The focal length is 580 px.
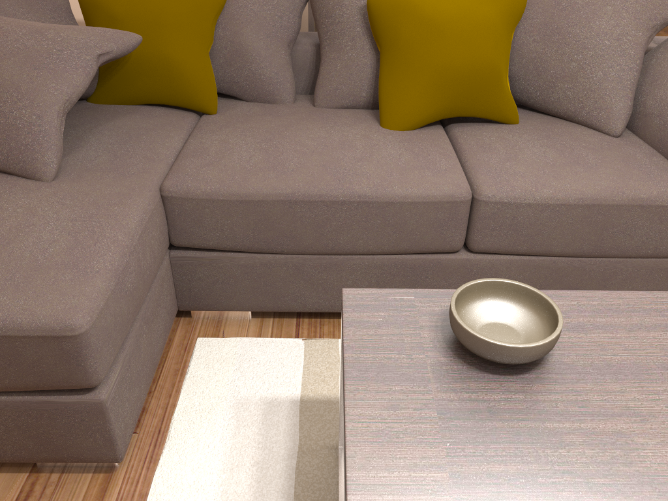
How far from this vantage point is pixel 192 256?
194cm

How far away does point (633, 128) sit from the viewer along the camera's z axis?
2140 millimetres

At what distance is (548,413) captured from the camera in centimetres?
104

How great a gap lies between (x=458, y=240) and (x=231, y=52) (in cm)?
126

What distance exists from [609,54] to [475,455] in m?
1.71

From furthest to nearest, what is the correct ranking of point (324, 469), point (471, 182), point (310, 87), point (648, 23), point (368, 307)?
point (310, 87), point (648, 23), point (471, 182), point (324, 469), point (368, 307)

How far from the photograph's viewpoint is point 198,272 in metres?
1.98

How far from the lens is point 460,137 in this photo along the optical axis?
7.14 ft

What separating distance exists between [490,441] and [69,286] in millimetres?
1004

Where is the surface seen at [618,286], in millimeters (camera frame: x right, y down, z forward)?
(989, 124, 2010)

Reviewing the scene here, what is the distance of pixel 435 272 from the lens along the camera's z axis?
198 centimetres

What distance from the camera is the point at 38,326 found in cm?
128

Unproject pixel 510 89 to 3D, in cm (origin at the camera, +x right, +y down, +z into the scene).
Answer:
(72, -66, 237)

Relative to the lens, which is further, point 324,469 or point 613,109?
point 613,109

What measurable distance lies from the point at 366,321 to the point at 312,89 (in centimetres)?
166

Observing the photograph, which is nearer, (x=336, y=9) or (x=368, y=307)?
(x=368, y=307)

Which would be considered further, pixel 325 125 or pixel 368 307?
pixel 325 125

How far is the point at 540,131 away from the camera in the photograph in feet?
7.13

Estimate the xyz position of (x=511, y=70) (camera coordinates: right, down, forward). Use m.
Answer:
(0.71, -0.72, 2.31)

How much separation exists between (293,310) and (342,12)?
1209 millimetres

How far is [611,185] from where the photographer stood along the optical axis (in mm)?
1843

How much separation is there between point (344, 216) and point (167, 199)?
0.56 m

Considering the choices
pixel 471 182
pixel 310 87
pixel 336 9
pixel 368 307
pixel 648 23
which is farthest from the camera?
pixel 310 87
